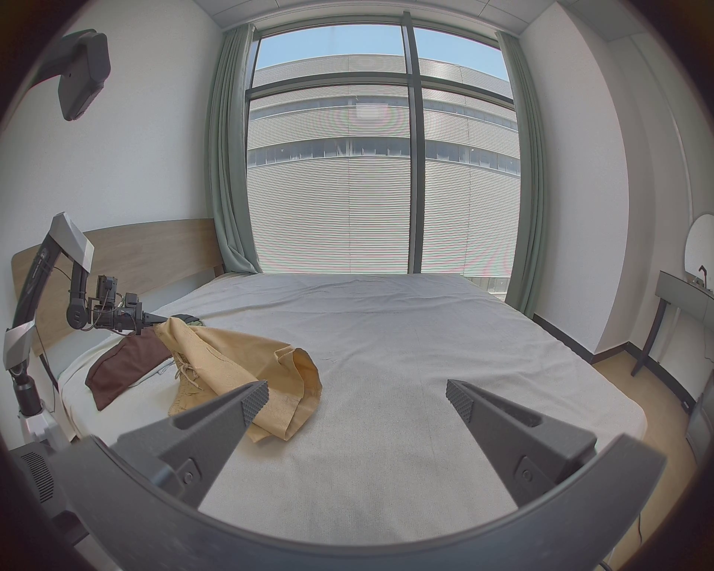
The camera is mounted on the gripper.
1. From pixel (474, 416), how far is pixel (350, 376) in cm? Round it.
43
2. Pixel (340, 141) vs pixel (281, 346), which is nearer the lens?
pixel (281, 346)
3. Measure how far pixel (311, 118) and pixel (281, 346) are from each other. Report lengths in cm. Round it.
168
